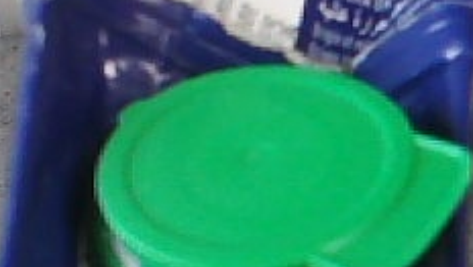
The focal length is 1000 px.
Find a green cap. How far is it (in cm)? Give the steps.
Position in the image: (259, 186)
Endpoints: (106, 220), (453, 143)
Size in the image = √((453 - 106)² + (220 - 143)²) = 355 px
Real size ≈ 3.2 cm
Distance from the camera = focal length · real size / size in the image = 1000 · 3.2 / 355 = 9.0 cm
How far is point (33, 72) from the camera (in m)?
0.092
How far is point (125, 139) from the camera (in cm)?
9.1
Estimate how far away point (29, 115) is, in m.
0.090
